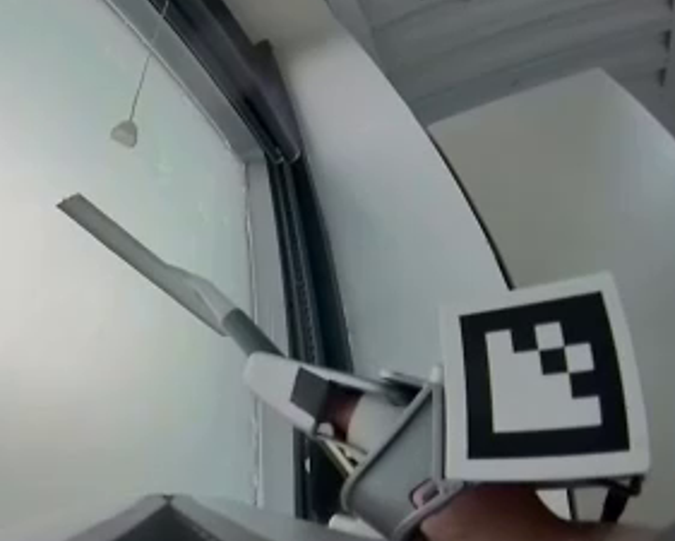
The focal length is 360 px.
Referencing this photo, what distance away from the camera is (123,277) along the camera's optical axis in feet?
0.882

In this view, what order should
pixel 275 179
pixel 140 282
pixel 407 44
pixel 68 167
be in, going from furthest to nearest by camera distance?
1. pixel 407 44
2. pixel 275 179
3. pixel 140 282
4. pixel 68 167

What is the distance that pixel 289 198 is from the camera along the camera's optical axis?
2.131 feet

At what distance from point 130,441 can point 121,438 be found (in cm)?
1.0

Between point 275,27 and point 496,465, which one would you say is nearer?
point 496,465

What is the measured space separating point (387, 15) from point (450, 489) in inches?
70.81

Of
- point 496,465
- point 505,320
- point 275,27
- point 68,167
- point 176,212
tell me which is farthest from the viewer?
point 275,27

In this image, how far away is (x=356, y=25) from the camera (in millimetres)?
1302

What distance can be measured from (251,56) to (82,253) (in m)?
1.148

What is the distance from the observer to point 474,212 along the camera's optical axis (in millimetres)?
623

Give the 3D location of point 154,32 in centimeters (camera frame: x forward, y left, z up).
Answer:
(47.4, 24.1, 38.2)

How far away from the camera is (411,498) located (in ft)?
0.373

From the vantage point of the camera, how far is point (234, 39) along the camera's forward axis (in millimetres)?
1115

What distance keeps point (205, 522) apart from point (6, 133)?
288 millimetres

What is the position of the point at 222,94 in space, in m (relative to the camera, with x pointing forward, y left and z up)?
(0.592, 0.175, 0.308)

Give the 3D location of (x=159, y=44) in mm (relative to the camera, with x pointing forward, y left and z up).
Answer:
(492, 242, 370)

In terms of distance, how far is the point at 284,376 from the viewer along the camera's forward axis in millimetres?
178

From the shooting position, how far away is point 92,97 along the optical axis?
0.310 metres

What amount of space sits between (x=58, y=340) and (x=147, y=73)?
17.48 inches

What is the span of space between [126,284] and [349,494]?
0.801 feet

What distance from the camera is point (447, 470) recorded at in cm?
11.0

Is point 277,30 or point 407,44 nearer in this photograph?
point 277,30

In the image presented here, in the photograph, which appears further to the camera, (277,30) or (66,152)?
(277,30)
